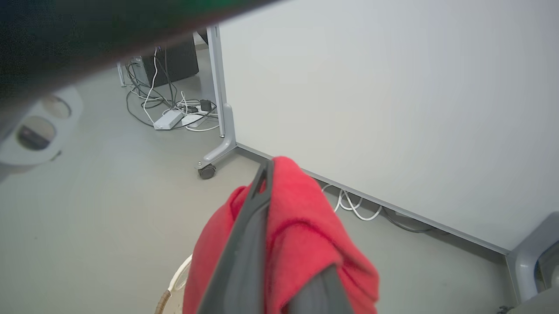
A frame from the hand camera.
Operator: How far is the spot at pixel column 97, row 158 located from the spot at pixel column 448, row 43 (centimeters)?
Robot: 124.1
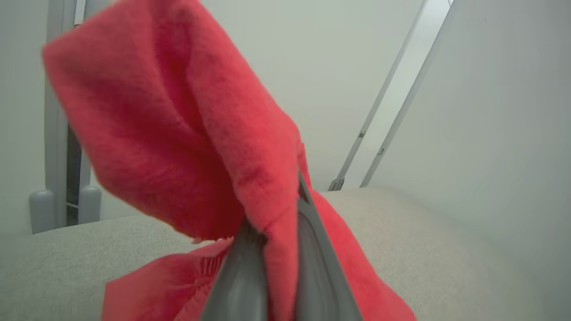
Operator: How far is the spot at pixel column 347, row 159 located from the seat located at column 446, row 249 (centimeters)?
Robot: 63.6
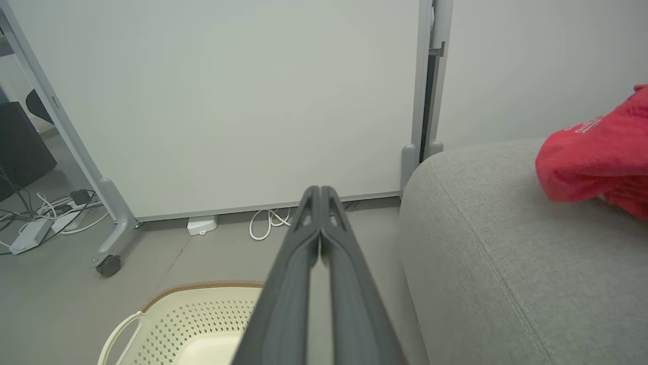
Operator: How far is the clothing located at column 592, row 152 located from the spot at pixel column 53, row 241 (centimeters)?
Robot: 147.0
